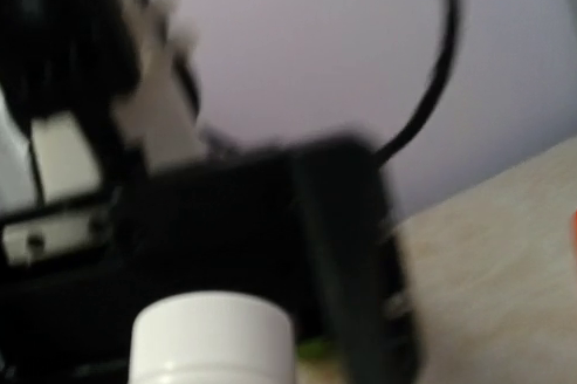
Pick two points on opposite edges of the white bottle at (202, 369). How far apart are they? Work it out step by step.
True span ≈ 2.6 cm
Edge pixels: (130, 369), (294, 369)
Span in the image = 294 - 130 = 164 px
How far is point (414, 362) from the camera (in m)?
0.142
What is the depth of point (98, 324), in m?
0.160
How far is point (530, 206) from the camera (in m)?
0.656
